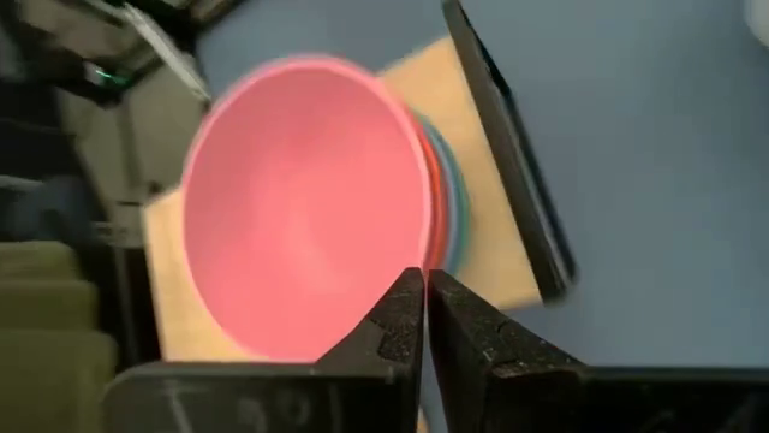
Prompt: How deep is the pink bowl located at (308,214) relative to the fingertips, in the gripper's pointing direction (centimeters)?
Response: 12.7

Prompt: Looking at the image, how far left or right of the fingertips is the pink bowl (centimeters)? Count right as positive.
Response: -5.8

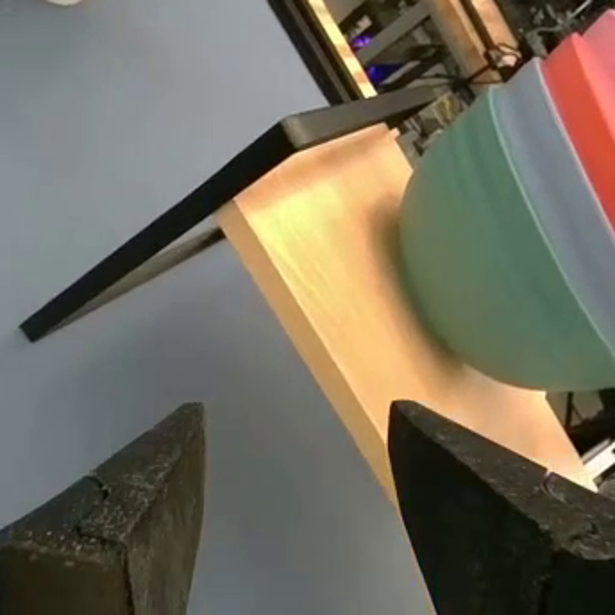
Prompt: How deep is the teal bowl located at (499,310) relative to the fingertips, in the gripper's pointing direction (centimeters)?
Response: 12.9

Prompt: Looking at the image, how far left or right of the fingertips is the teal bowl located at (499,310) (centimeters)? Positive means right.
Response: 9.4

